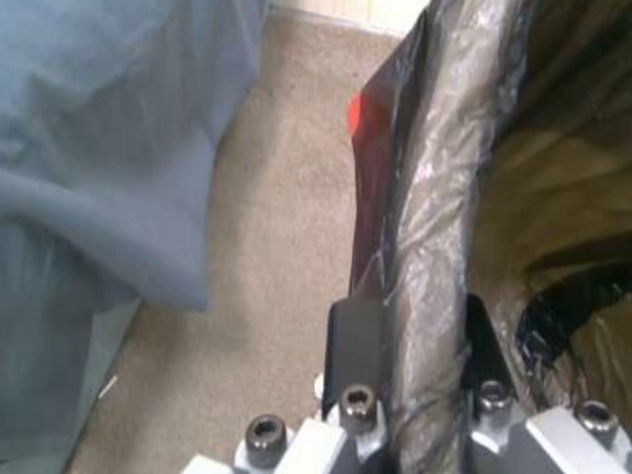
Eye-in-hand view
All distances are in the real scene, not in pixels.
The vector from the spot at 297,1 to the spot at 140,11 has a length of 624 millimetres.
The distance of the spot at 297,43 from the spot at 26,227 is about 617 millimetres.
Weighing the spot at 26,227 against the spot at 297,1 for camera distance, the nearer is the spot at 26,227.
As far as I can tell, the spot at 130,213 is 318 millimetres from the camera.
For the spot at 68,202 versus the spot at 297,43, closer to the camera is the spot at 68,202.
